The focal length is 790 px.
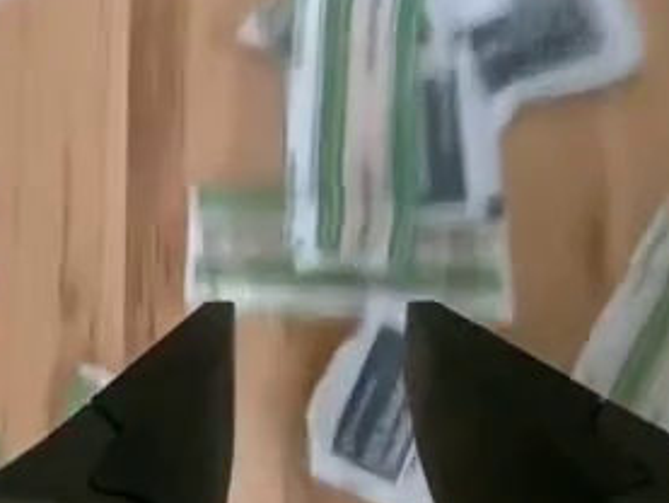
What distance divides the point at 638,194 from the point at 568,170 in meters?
0.02

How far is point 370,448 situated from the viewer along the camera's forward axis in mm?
212

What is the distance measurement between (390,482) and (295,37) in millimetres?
121

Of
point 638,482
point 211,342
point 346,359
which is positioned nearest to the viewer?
point 638,482

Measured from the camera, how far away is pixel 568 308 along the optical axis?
0.22 meters

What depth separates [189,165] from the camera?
21.5cm

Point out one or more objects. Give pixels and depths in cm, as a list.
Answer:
- packets [351, 122]: 21.2 cm

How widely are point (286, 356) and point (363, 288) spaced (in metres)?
0.03

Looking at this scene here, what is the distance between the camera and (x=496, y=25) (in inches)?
8.49

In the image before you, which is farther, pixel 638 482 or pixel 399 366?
pixel 399 366

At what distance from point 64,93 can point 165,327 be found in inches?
2.87

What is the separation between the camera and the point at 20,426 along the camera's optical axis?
21.0 centimetres

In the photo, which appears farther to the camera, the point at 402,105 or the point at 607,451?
the point at 402,105

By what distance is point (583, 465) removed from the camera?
0.07 m

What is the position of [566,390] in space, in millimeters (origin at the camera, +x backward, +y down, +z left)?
(-80, 13, -22)

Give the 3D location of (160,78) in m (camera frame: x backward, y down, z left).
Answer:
(-0.216, -0.049, 0.050)

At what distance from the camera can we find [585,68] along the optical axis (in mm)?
216

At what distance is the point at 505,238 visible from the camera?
0.708 feet
